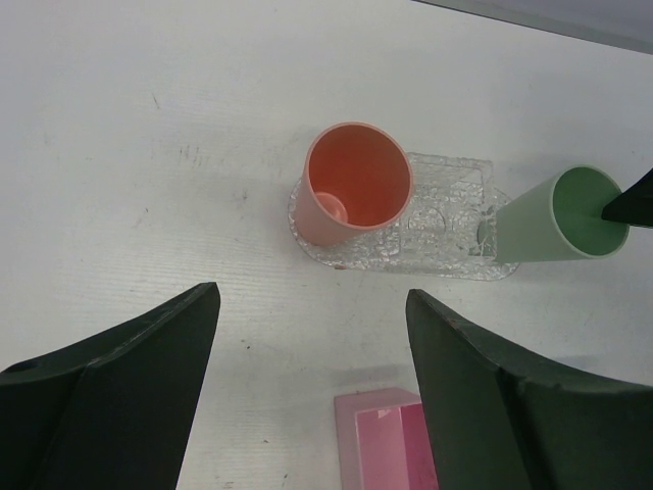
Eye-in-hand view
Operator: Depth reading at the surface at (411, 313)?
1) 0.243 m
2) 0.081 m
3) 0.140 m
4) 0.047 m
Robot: 3
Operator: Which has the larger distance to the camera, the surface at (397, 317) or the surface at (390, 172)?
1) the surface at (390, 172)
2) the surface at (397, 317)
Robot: 2
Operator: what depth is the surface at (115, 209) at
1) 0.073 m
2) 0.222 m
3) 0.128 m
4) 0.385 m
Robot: 4
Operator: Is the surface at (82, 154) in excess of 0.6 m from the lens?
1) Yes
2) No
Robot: 2
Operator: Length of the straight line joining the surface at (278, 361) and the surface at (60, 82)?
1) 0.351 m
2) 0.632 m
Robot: 1
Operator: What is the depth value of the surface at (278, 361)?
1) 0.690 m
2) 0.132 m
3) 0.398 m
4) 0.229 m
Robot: 3
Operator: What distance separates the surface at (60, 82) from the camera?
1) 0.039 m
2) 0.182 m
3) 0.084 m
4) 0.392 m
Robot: 4
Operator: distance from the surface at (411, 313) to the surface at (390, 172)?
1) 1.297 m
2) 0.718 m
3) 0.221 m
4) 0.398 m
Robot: 3
